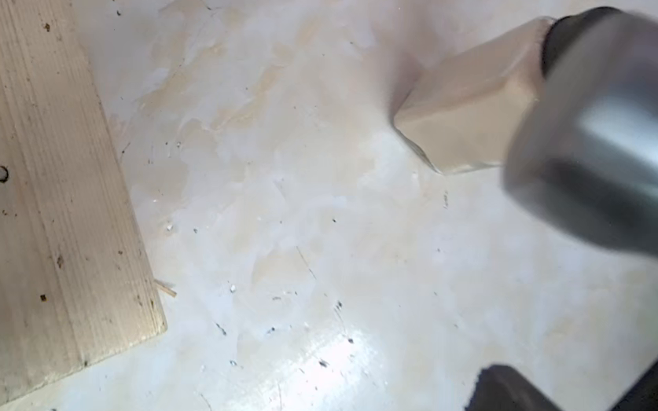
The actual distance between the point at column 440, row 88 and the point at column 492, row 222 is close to 84 mm.
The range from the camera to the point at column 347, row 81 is 286 mm.
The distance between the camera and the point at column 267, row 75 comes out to 265 mm.
